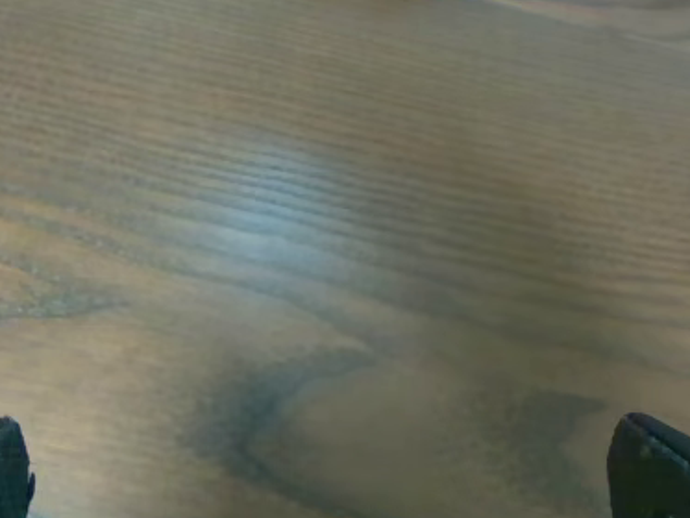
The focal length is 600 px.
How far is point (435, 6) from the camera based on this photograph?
0.882 feet

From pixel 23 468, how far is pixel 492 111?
0.701ft

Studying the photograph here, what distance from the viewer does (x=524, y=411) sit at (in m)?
0.196

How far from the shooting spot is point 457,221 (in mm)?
222

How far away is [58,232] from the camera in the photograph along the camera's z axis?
0.186 metres

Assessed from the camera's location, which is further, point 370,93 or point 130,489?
point 370,93

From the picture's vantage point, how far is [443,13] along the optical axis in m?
0.268

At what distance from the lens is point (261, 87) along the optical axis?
22.8 centimetres

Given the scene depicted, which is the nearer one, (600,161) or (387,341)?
(387,341)

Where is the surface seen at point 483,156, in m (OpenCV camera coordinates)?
(0.054, -0.040, 0.238)

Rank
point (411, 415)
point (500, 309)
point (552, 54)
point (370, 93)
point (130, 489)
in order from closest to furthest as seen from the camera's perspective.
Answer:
point (130, 489) → point (411, 415) → point (500, 309) → point (370, 93) → point (552, 54)

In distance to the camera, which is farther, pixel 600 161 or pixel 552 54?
pixel 552 54

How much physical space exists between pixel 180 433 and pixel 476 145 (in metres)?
0.153

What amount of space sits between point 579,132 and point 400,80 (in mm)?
79

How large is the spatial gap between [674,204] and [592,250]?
0.159 feet

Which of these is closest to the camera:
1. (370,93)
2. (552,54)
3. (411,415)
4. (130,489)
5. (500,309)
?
(130,489)

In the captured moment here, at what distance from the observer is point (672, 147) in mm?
263

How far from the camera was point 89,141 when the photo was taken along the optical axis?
20.2 centimetres

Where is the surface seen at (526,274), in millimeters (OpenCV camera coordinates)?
(64, 5, 219)

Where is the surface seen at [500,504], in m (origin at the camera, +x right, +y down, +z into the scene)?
(0.046, 0.073, 0.182)

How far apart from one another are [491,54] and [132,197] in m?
0.165

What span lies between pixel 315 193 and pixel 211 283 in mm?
50

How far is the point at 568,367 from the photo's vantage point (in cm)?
20.7
